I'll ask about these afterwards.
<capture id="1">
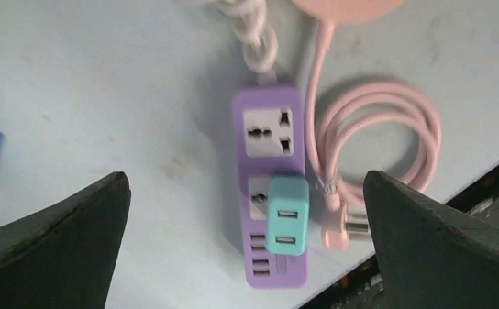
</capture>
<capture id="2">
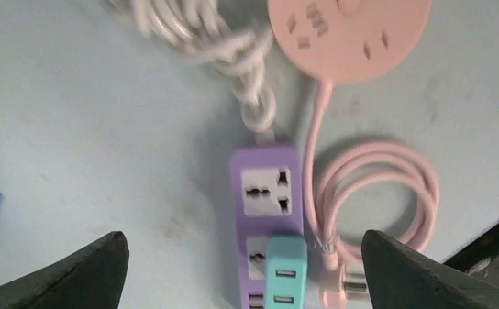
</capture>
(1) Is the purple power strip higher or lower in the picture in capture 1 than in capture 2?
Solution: higher
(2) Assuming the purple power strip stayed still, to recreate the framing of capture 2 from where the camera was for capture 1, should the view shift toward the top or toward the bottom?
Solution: toward the top
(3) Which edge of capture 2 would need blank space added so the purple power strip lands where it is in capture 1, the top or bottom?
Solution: bottom
